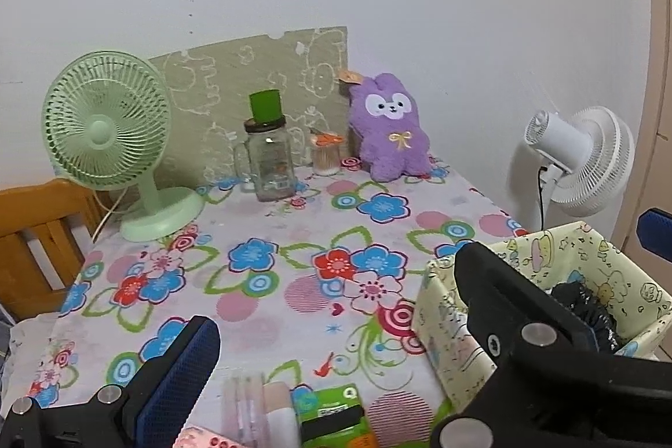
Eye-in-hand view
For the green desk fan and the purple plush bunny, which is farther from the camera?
the purple plush bunny

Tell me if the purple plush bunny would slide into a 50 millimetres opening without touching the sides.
no

